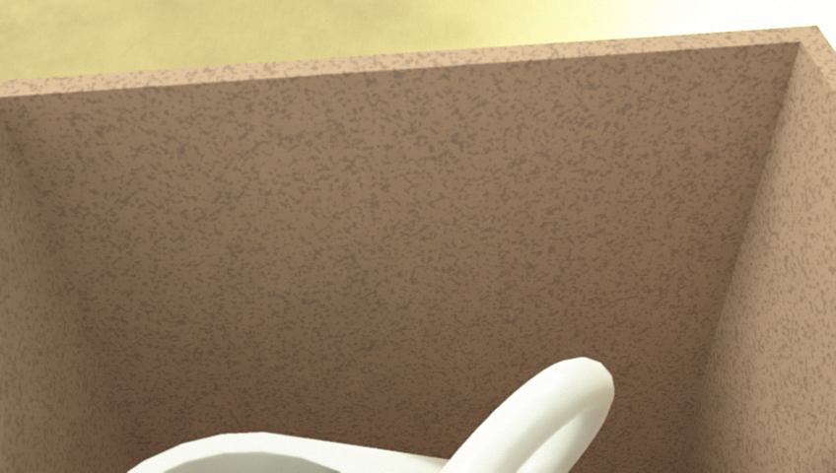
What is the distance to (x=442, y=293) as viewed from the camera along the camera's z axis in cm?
28.3

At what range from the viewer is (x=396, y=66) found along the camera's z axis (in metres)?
0.229

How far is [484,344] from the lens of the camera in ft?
0.988

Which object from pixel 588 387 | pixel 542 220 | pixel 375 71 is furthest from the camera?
pixel 542 220

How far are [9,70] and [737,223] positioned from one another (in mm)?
496

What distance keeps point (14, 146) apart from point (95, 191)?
22 mm

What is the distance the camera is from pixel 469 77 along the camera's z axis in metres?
0.232

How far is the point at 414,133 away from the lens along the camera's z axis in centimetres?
24.2

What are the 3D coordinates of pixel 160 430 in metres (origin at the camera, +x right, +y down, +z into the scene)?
(-0.082, 0.062, 0.317)

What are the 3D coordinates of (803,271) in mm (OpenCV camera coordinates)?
(94, 9, 241)

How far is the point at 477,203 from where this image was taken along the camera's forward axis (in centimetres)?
26.0

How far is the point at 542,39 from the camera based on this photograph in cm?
62.9

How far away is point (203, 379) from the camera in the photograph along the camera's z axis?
0.987ft

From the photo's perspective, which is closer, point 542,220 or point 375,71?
point 375,71

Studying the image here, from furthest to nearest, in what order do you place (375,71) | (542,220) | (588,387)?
(542,220), (375,71), (588,387)

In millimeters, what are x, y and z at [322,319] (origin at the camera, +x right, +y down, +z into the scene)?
(-28, 24, 287)

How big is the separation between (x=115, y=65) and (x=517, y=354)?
408mm

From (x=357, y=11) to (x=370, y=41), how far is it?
3.8 centimetres

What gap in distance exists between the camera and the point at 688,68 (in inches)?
9.28

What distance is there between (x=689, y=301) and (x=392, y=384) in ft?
0.309

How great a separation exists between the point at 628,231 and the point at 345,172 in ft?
0.266

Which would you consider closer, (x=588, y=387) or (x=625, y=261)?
(x=588, y=387)
